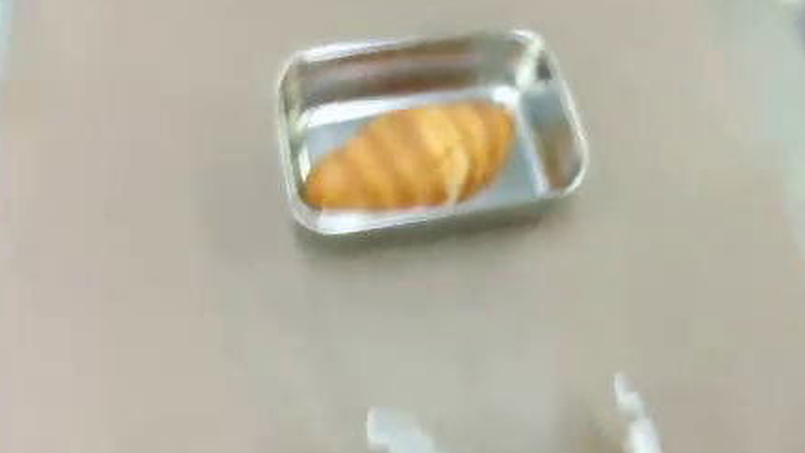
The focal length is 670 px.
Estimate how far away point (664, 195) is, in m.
0.456
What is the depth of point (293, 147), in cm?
44.4
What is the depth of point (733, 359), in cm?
42.0
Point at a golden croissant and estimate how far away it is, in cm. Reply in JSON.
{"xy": [420, 156], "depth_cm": 41.1}
